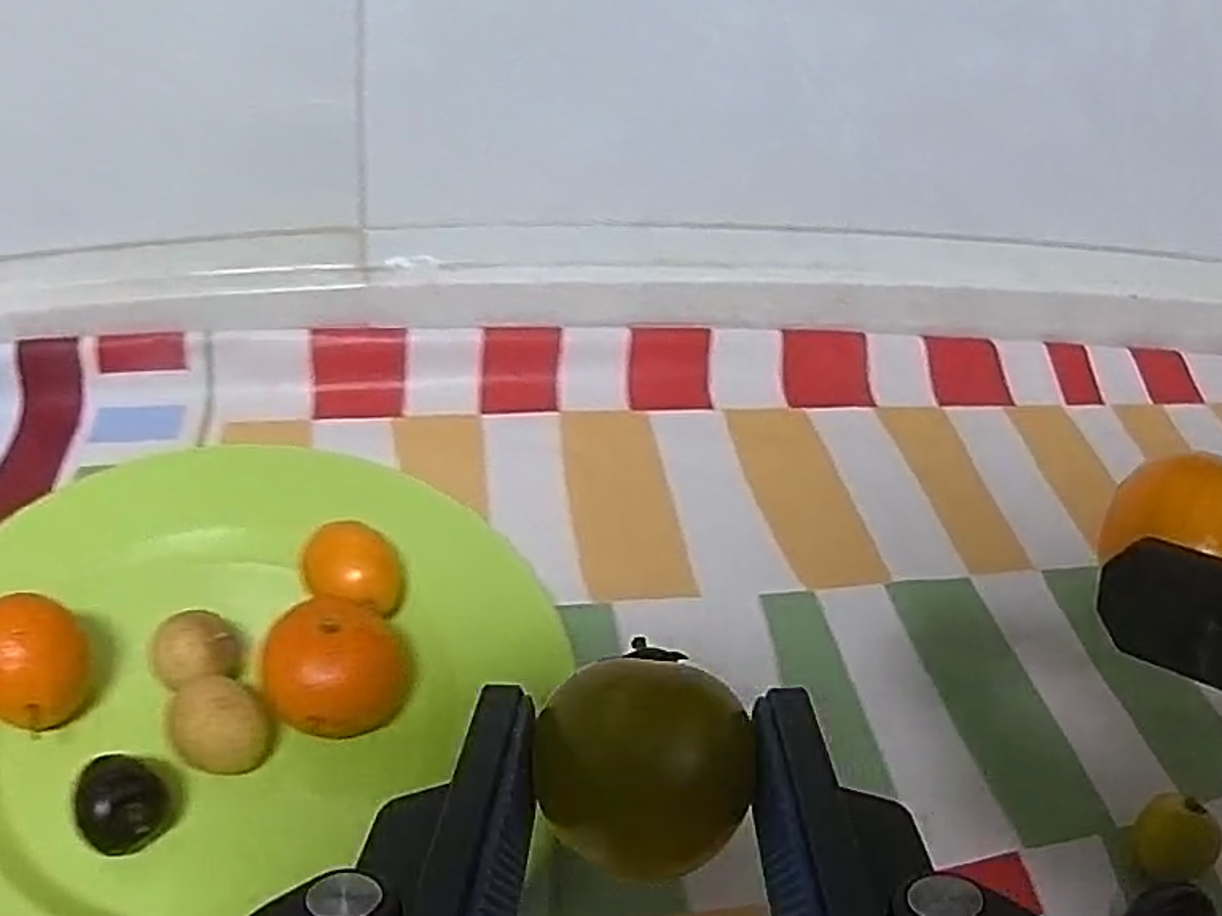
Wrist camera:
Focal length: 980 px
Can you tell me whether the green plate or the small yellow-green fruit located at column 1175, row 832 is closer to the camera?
green plate

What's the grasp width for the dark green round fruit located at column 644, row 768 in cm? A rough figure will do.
3

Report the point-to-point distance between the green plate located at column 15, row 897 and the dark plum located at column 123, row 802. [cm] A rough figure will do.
4

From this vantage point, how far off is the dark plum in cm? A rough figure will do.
21

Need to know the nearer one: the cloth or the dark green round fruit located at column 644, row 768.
dark green round fruit

